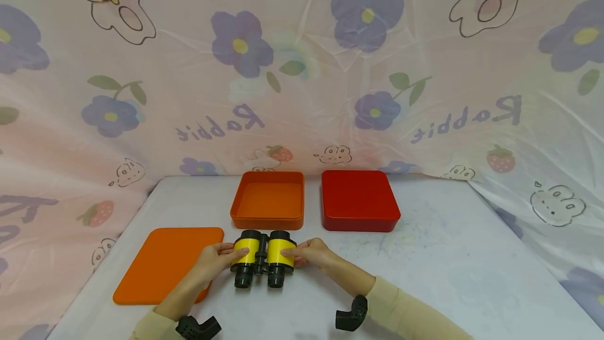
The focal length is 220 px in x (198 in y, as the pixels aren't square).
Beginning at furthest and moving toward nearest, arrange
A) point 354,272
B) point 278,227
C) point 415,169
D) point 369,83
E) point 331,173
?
point 415,169 → point 331,173 → point 278,227 → point 369,83 → point 354,272

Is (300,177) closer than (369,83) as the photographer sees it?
No

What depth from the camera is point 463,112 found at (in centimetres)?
53.6

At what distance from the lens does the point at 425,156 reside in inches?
24.69

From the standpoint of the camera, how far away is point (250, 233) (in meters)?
0.50

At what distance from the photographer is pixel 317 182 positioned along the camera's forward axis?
2.214 ft

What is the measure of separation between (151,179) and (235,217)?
33.0 cm

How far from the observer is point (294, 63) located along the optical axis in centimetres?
41.3

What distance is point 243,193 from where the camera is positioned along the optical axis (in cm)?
58.6

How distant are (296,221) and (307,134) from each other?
247 mm

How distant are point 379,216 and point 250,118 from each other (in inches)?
16.19

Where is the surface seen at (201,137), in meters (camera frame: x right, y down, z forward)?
(-0.265, -0.095, 0.590)

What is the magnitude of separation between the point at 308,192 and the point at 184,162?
400 mm

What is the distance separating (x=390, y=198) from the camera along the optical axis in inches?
22.16

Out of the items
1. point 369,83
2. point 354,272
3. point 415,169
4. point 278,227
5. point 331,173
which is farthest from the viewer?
point 415,169

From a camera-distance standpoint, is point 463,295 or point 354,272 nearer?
point 354,272

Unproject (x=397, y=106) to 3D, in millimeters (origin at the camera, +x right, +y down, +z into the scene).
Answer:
(214, -153, 487)

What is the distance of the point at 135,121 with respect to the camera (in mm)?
552

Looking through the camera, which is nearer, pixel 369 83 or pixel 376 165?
pixel 369 83

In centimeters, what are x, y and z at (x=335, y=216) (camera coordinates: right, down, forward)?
(8.6, 13.0, 54.5)

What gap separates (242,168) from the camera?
27.21 inches

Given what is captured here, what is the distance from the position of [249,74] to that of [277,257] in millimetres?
418

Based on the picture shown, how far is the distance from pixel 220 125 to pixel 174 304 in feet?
1.34
